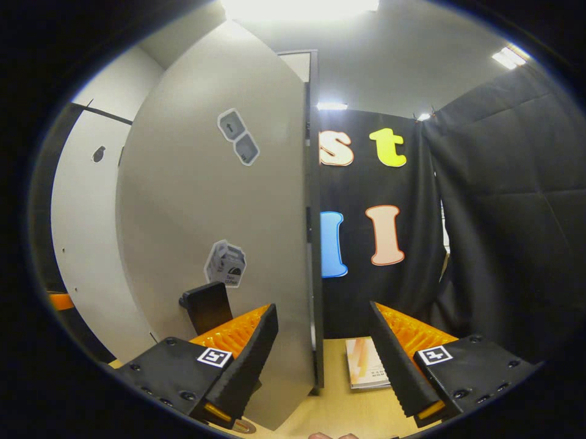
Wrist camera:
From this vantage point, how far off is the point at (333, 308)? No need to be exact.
79cm
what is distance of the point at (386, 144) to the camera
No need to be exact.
88cm
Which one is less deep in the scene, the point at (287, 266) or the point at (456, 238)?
The point at (287, 266)
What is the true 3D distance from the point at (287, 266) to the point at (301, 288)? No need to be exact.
6cm
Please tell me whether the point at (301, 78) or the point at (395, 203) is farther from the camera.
The point at (395, 203)
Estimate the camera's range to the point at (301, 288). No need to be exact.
28cm
